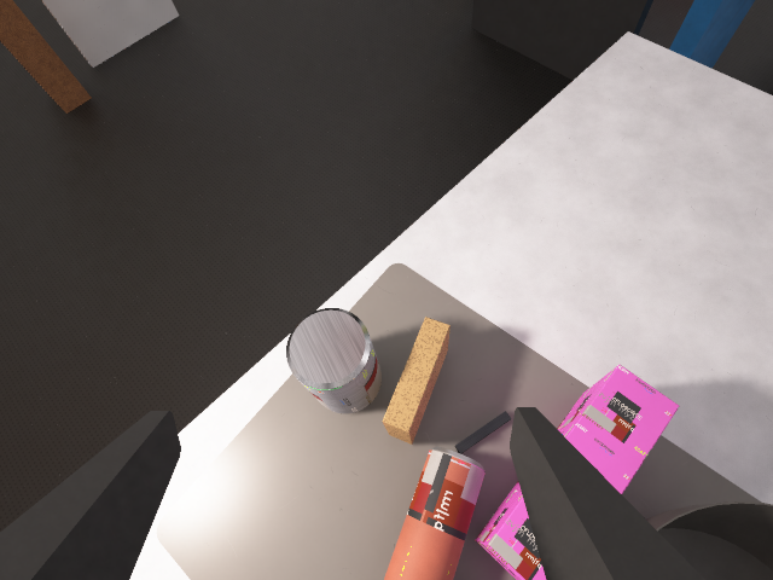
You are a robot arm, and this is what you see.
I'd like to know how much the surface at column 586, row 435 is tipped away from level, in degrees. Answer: 0
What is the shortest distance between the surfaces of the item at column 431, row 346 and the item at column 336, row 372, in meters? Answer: 0.026
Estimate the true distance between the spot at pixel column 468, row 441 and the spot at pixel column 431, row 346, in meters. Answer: 0.106
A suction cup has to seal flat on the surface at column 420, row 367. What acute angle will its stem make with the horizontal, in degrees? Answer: 90
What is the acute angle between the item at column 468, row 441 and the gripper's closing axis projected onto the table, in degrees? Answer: 31
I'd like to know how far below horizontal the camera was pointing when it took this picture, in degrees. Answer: 63
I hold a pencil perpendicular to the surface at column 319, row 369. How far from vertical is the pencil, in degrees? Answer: 0
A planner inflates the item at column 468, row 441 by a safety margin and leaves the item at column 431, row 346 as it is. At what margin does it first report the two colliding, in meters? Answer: 0.039
